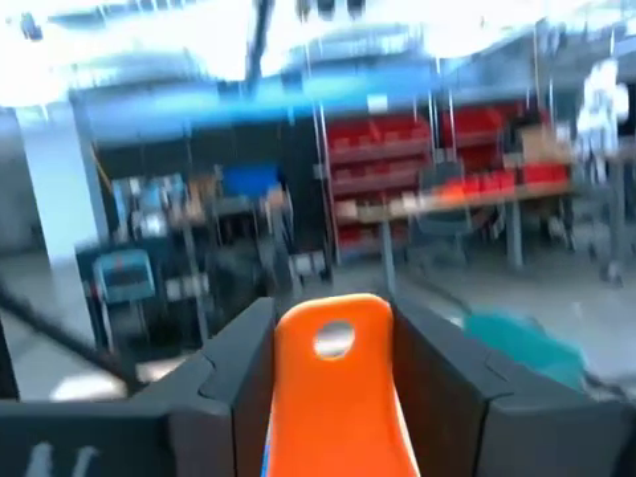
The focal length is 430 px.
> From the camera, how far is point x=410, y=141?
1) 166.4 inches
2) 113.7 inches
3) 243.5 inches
1
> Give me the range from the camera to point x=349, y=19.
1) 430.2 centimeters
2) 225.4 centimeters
1
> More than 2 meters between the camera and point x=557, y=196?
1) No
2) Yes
2
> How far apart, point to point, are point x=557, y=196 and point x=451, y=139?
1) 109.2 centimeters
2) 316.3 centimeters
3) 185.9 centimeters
1
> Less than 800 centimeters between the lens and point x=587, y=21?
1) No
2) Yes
2
